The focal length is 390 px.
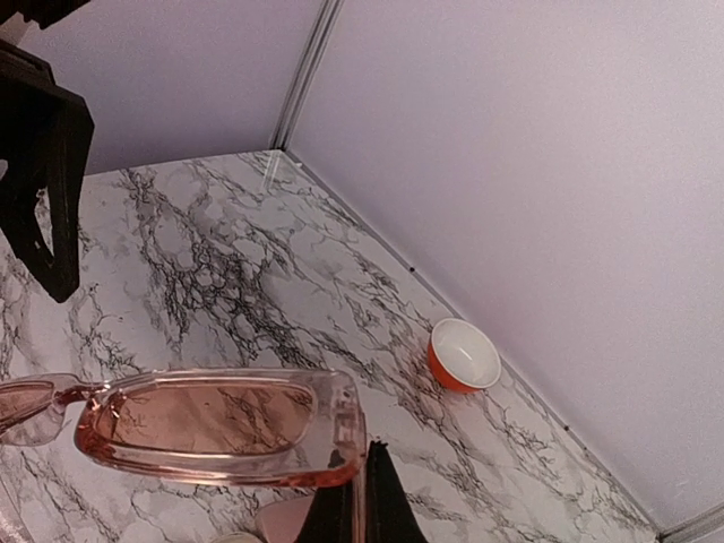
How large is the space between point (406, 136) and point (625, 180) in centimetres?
38.1

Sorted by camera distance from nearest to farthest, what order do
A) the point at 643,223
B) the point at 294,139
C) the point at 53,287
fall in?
the point at 53,287 → the point at 643,223 → the point at 294,139

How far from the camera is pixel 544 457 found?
0.493 metres

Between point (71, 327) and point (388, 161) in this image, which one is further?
point (388, 161)

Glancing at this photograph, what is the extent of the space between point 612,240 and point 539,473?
0.354m

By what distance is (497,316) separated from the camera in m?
0.640

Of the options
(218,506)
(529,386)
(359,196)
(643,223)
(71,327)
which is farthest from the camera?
(359,196)

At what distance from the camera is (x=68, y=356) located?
13.35 inches

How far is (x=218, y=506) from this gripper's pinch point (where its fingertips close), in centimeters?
30.1

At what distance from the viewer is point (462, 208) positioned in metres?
0.637

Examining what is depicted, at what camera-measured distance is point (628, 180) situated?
0.441 metres

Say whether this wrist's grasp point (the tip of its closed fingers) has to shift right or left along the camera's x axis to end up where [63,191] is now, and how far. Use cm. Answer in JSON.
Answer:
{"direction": "left", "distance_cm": 11.2}

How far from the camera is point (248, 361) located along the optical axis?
1.440ft

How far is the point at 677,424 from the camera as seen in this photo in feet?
1.441

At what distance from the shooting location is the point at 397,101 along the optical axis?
66.7 centimetres

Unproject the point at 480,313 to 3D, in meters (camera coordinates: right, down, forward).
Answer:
(0.225, 0.080, 0.663)

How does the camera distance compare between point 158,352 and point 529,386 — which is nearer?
point 158,352

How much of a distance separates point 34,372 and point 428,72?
0.712 m

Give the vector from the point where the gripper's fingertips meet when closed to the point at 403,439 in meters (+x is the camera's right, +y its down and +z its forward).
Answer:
(0.060, 0.155, 0.347)

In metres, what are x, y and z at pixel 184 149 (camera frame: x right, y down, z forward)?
(-0.345, -0.244, 0.729)

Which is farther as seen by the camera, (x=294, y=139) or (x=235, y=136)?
(x=294, y=139)

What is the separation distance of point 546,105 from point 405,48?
0.279 meters

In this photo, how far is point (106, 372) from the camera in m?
0.350

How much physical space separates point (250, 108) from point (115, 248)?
1.488 ft

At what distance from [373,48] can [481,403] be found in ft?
2.132

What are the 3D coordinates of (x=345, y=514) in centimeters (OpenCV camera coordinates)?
(-0.1, 4.9, 6.8)

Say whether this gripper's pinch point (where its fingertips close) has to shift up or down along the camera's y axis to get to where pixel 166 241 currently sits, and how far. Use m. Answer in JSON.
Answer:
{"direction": "up", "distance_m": 0.091}
